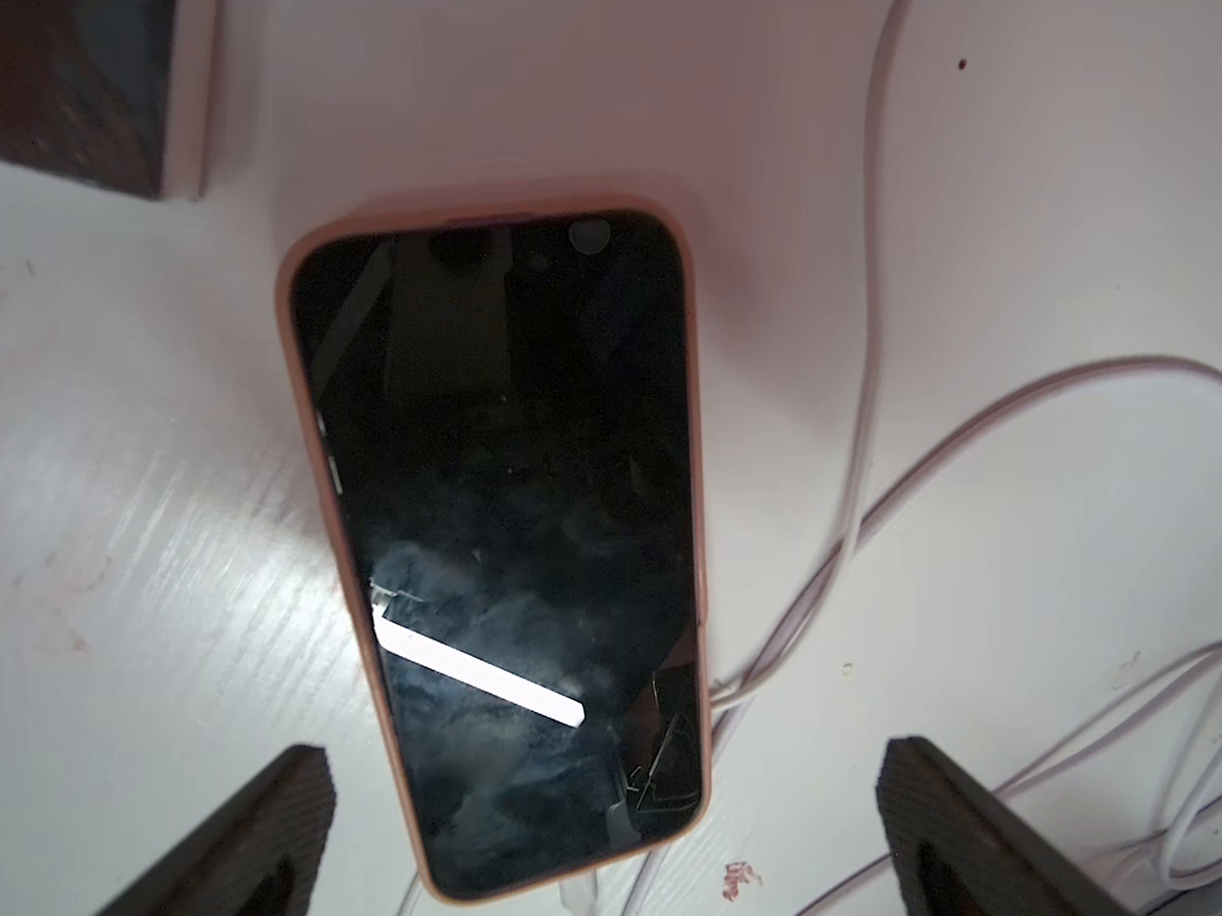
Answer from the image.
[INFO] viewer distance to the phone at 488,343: 11.0 cm.
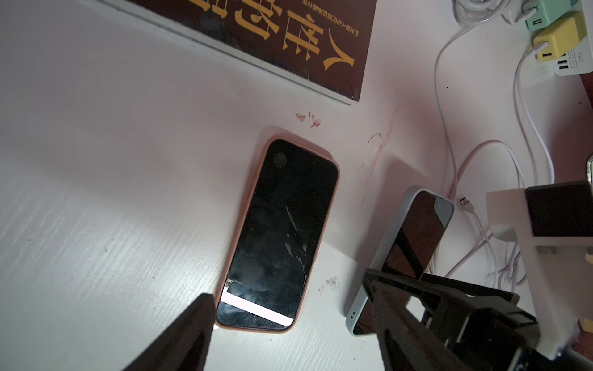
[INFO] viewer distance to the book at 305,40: 16.9 cm.
